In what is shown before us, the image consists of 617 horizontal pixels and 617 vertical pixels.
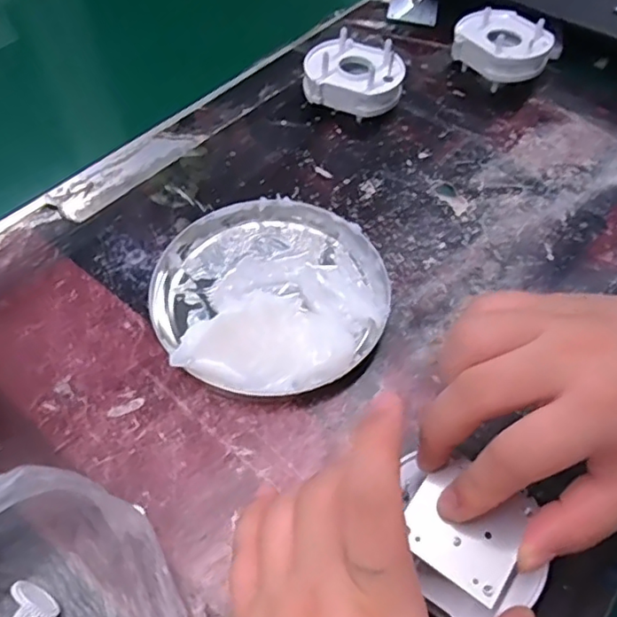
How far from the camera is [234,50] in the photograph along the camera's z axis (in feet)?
2.957

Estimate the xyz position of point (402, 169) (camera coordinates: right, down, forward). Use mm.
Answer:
(64, -95, 392)

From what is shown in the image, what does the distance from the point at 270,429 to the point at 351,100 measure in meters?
0.240

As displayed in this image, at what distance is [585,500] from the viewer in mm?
205

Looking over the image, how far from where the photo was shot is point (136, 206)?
1.194 ft

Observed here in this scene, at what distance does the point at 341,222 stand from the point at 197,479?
169 mm

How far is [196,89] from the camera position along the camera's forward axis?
93.5cm

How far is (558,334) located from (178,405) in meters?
0.179

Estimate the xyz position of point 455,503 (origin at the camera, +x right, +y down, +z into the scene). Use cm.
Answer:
(5.4, 7.2, 21.2)

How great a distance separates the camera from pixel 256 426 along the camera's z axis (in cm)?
28.3

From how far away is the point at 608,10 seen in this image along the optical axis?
0.458 m

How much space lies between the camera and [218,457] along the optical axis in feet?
0.894

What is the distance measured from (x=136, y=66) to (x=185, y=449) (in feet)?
2.545

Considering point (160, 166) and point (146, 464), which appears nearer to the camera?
point (146, 464)

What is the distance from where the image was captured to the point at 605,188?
381mm

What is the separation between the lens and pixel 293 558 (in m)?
0.193

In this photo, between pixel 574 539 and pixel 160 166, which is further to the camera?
pixel 160 166

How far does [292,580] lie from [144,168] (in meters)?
0.288

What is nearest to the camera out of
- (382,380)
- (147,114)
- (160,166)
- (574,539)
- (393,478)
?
(393,478)

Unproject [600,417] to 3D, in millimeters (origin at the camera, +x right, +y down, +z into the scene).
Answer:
(97, 36, 190)

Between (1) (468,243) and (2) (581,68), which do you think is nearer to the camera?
(1) (468,243)

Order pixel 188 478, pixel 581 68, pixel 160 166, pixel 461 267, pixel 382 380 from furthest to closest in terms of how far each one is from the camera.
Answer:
pixel 581 68 > pixel 160 166 > pixel 461 267 > pixel 382 380 > pixel 188 478

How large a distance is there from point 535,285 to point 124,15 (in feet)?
2.448
